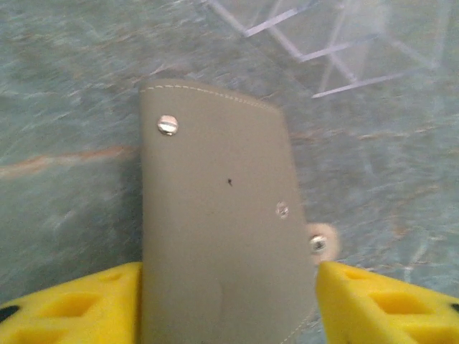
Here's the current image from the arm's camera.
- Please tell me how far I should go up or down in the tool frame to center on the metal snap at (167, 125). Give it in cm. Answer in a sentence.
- The up/down move of the end effector in its own frame that lines it up with the metal snap at (167, 125) is 4.3 cm up.
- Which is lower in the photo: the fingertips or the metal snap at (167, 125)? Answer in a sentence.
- The fingertips are lower in the photo.
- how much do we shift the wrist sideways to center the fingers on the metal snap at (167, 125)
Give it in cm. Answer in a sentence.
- The side-to-side move that centers the gripper on the metal snap at (167, 125) is 2.4 cm to the left.
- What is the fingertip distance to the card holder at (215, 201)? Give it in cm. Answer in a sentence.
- Measured at the fingertips, my distance to the card holder at (215, 201) is 2.7 cm.
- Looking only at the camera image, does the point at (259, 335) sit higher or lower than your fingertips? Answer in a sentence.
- The point at (259, 335) is lower in the camera image.
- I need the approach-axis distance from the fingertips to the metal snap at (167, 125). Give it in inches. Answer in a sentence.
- In the gripper's forward direction, the gap from the tips to the metal snap at (167, 125) measures 1.1 in.
